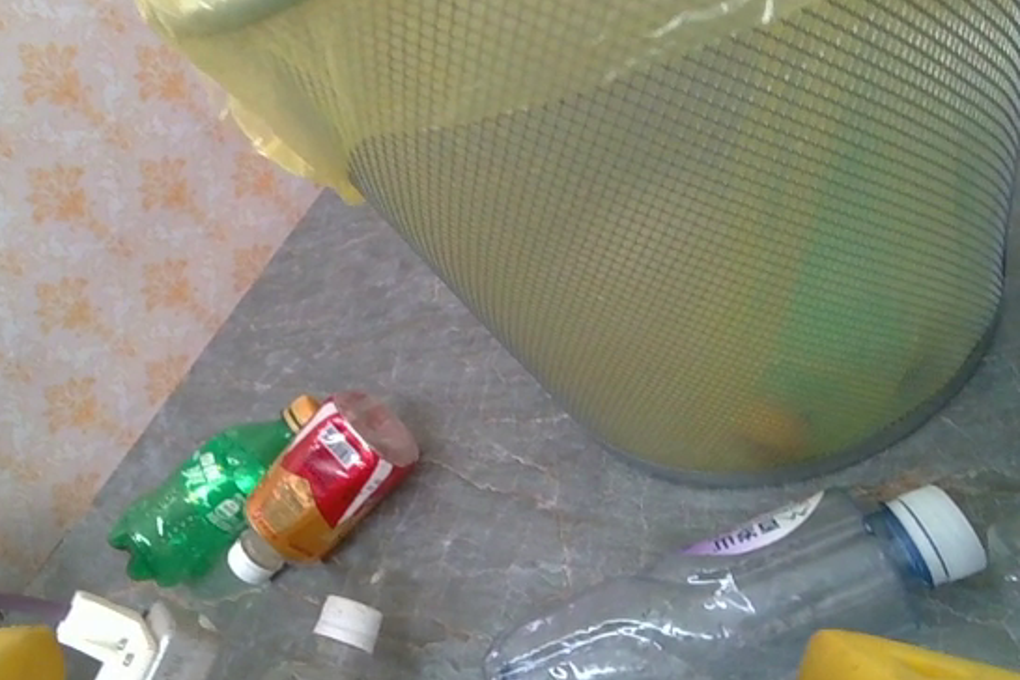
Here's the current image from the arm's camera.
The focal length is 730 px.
Query: Grasp planning: width of the blue cap?
Result: 1.9 cm.
Query: How distant is the blue cap located at (x=940, y=537) from the white-purple label located at (x=750, y=537)?
a: 6.0 cm
b: 3.9 cm
c: 9.0 cm
d: 13.7 cm
Result: a
Query: Where along the depth axis is the blue cap, counting from the camera?
a: 14.6 cm
b: 8.7 cm
c: 5.2 cm
d: 24.4 cm
Result: d
Query: I'd like the distance from the camera to the white-purple label.
a: 13.5 cm
b: 26.7 cm
c: 3.4 cm
d: 6.8 cm
Result: b
